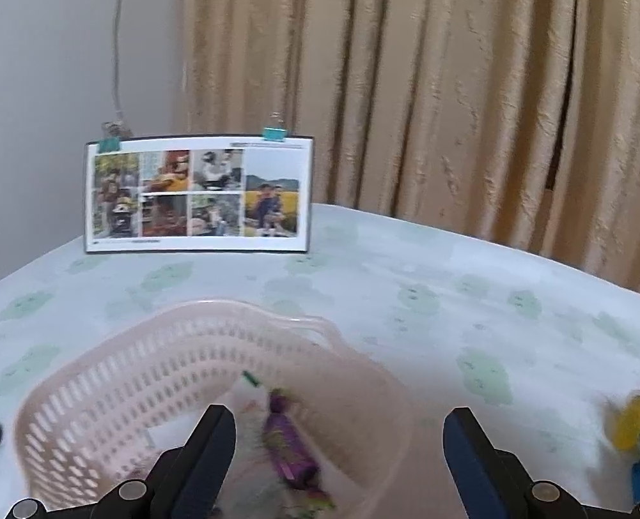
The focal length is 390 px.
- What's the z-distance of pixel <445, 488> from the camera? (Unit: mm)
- 198 millimetres from the camera.
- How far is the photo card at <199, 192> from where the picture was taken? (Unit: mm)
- That's 454 millimetres.
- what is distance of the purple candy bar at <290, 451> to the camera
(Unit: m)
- 0.18 metres from the camera.
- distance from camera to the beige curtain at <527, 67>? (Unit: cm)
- The camera is 70 centimetres from the beige curtain at <527, 67>.
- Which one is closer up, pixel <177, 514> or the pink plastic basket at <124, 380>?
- Pixel <177, 514>.
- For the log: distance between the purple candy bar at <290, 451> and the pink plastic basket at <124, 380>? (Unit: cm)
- Around 10 centimetres.
